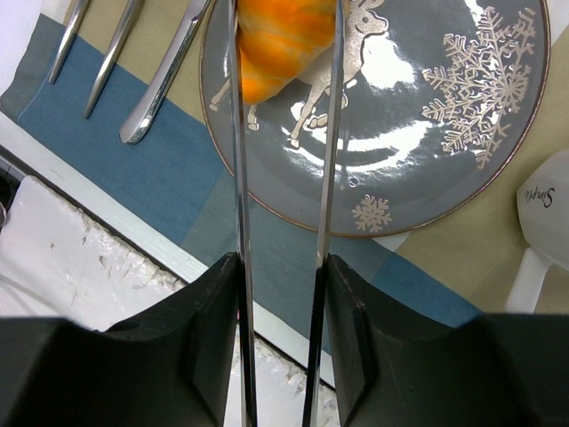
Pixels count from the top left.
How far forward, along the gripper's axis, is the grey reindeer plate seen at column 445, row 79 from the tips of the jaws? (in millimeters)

124

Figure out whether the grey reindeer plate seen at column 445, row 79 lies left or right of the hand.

right

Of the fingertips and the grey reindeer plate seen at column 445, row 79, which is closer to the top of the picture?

The grey reindeer plate seen at column 445, row 79.

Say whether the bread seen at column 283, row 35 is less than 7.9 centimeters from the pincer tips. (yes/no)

No.

